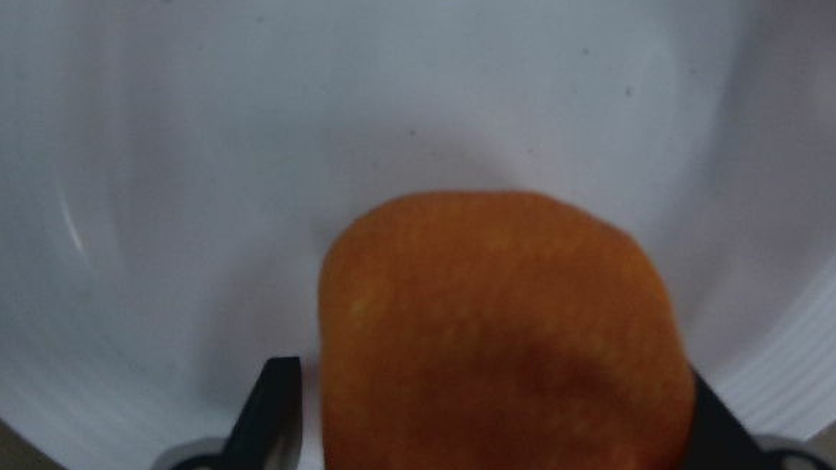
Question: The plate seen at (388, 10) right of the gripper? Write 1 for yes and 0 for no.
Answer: 0

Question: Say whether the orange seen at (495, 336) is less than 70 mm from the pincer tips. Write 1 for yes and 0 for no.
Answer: 1

